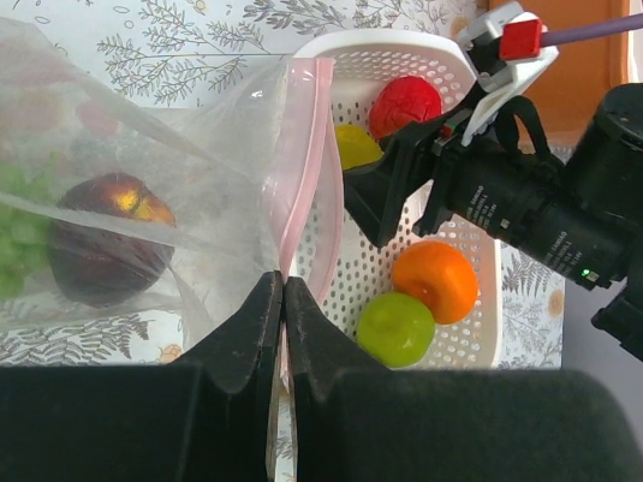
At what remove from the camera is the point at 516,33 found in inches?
10.05

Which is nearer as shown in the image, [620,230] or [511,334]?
[620,230]

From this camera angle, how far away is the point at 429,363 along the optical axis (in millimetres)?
524

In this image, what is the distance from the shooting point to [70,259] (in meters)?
0.308

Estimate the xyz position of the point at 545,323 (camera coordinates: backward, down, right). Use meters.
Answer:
(-0.704, 0.119, 0.321)

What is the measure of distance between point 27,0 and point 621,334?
425 millimetres

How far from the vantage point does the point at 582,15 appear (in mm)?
453

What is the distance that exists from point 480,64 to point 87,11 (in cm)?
27.2

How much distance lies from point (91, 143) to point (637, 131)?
0.323 meters

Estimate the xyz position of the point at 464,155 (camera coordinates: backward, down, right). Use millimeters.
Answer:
(-303, -54, 90)

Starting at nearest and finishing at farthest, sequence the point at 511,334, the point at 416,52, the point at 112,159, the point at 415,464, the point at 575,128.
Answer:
the point at 415,464
the point at 112,159
the point at 416,52
the point at 575,128
the point at 511,334

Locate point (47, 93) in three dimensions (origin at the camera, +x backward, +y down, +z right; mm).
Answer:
(-304, -101, -187)

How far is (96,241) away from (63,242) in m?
0.021

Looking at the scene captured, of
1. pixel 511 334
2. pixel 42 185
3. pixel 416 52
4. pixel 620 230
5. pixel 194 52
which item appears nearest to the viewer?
pixel 620 230

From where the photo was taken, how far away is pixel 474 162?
0.306m

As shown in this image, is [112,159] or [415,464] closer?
[415,464]

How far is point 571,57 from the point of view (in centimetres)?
46.6

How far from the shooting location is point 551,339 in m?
0.717

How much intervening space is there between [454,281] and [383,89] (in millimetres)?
196

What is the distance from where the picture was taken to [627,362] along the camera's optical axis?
0.720 m

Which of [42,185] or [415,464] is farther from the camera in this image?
[42,185]

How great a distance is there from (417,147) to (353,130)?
0.470ft

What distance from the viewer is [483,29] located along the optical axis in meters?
0.262
